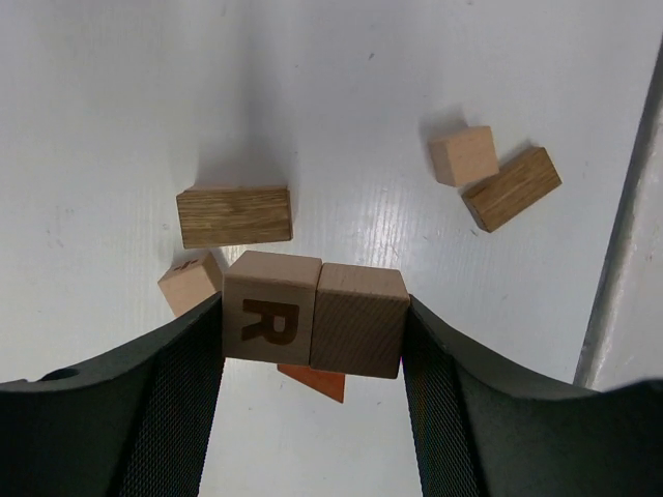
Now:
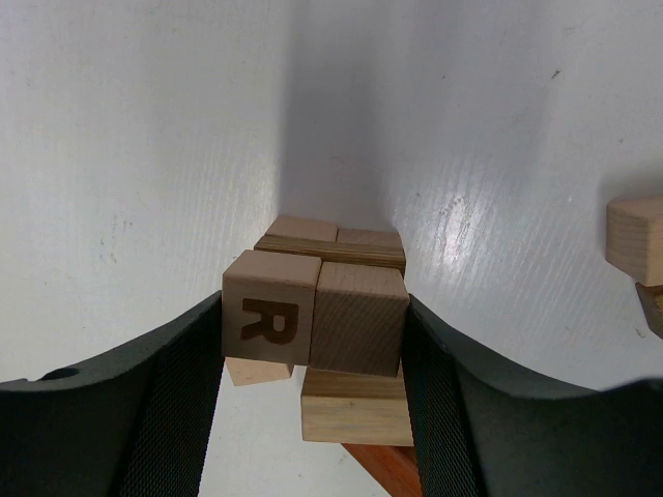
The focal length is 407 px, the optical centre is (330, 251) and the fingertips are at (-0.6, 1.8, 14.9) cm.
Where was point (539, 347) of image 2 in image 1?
[409, 256]
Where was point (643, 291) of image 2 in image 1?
[465, 198]
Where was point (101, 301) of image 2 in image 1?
[52, 284]
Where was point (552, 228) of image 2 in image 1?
[396, 164]
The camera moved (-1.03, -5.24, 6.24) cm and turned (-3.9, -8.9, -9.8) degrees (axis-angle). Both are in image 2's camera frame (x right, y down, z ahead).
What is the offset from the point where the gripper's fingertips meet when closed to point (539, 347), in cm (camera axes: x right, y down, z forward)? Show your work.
Same point in image 1: (409, 256)
Lens distortion: small
With the camera's turn undone = (409, 256) rotated by (3.9, 8.9, 9.8) degrees = (477, 248)
Parallax in y = 248 - 347 = -99 px
Pixels from centre = 248 - 251 = -3 px
Depth = (focal length * move down - pixels from centre * move ahead) / parallax = (407 * (-5.24) - (-3) * 6.24) / (-99) = (-2132.68 - (-18.72)) / (-99) = -2113.96 / (-99) = 21.4 cm
Right of the camera: about 11.2 cm
Down from the camera: about 5.1 cm
From the fingertips = (right, down, depth) - fingertips = (11.2, 5.1, 21.4) - (-0.6, 1.8, 14.9) = (11.8, 3.3, 6.5) cm
Is that point where the fingertips would close? no
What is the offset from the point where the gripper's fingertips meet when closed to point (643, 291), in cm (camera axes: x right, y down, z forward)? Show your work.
Same point in image 1: (465, 198)
Lens distortion: small
With the camera's turn undone = (465, 198) rotated by (3.9, 8.9, 9.8) degrees = (551, 196)
Parallax in y = 196 - 291 = -95 px
Pixels from centre = 196 - 251 = -55 px
Depth = (focal length * move down - pixels from centre * move ahead) / parallax = (407 * (-5.24) - (-55) * 6.24) / (-95) = (-2132.68 - (-343.2)) / (-95) = -1789.48 / (-95) = 18.8 cm
Right of the camera: about 14.7 cm
Down from the camera: about 1.9 cm
From the fingertips = (right, down, depth) - fingertips = (14.7, 1.9, 18.8) - (-0.6, 1.8, 14.9) = (15.3, 0.1, 3.9) cm
Is that point where the fingertips would close? no
